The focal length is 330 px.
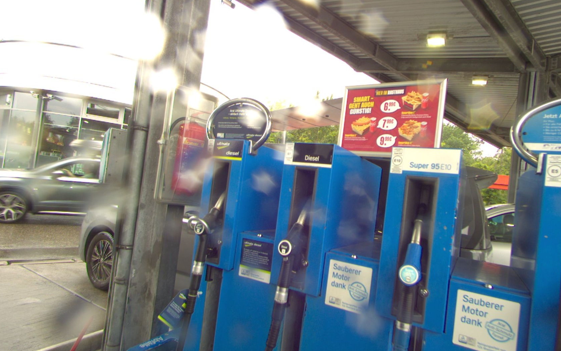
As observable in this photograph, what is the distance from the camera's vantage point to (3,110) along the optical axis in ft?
47.9

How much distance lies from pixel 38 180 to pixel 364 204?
7.84 metres

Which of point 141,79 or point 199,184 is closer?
point 199,184

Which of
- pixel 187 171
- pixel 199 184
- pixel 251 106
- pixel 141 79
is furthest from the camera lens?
pixel 141 79

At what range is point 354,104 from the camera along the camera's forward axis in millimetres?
1328

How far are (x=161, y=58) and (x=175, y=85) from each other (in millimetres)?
172

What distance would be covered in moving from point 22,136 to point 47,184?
579 inches

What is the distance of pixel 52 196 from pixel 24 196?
0.47 m

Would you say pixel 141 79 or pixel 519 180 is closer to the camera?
pixel 519 180

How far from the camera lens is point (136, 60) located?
2172 mm

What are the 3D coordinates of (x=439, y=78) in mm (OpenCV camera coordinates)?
(589, -343, 1214)

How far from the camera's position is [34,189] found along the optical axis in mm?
7021

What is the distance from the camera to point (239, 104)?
1359 mm

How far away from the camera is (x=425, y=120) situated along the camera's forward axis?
1.22 metres

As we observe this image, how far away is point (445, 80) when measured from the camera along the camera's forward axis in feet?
3.87

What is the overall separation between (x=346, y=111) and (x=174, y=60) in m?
1.27

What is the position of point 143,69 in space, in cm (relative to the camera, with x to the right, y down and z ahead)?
(-88, -65, 213)

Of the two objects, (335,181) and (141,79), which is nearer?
(335,181)

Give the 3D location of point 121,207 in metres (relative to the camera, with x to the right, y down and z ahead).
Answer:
(-1.84, 0.36, 3.85)

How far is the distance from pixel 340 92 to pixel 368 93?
0.25 metres

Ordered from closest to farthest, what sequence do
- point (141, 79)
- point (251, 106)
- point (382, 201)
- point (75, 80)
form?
point (251, 106) < point (382, 201) < point (141, 79) < point (75, 80)

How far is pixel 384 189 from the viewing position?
4.59 feet

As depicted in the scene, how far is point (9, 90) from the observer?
13.8 metres
